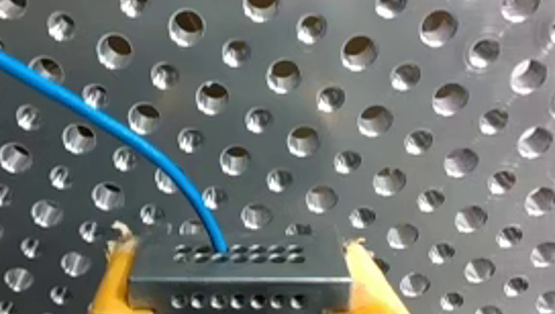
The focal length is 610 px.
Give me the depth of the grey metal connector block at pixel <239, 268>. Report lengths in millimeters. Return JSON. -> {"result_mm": 114}
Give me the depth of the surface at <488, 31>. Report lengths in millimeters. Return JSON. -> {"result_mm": 162}
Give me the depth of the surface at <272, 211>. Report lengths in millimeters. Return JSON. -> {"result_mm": 184}
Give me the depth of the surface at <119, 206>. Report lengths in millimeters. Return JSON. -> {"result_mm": 181}
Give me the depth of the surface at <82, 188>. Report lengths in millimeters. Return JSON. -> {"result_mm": 177}
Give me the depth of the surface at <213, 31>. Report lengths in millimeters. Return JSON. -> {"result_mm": 158}
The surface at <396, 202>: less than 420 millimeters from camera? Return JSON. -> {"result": true}
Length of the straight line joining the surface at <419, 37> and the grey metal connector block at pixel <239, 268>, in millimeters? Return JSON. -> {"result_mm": 82}
